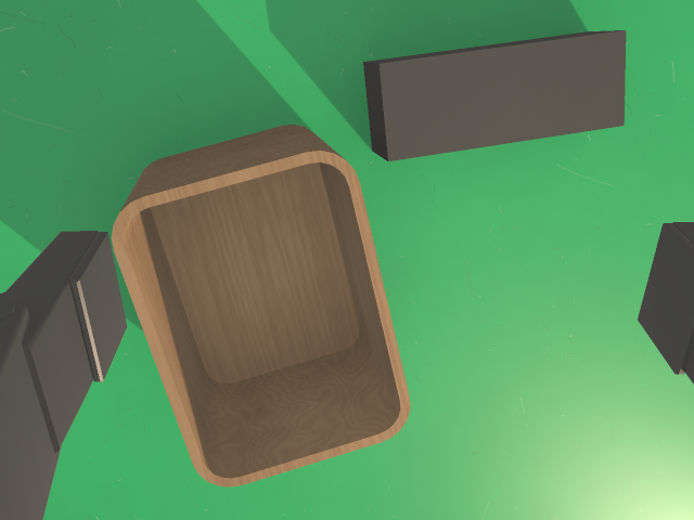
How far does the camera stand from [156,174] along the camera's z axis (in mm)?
214

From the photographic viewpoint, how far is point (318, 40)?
246mm

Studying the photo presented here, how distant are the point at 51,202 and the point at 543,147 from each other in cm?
19.2

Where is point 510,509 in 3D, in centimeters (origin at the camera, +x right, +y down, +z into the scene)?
(7.9, 12.1, 32.8)

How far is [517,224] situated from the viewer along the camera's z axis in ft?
0.928

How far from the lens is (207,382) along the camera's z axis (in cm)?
26.6

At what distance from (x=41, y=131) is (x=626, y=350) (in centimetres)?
26.3

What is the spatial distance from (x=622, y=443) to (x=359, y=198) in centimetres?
21.3

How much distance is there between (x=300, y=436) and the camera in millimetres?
230

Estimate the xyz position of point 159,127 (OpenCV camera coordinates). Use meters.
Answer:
(-0.069, -0.049, 0.244)

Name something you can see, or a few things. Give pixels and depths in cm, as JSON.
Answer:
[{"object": "bin", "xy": [262, 303], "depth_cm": 26.9}, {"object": "block", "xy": [496, 93], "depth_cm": 23.8}]

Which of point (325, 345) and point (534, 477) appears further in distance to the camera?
point (534, 477)

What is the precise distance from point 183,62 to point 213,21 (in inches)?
0.70

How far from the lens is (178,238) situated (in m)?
0.255

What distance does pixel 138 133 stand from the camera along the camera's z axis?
0.243 m

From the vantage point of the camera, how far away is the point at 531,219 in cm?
28.3

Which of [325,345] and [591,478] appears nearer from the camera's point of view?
[325,345]
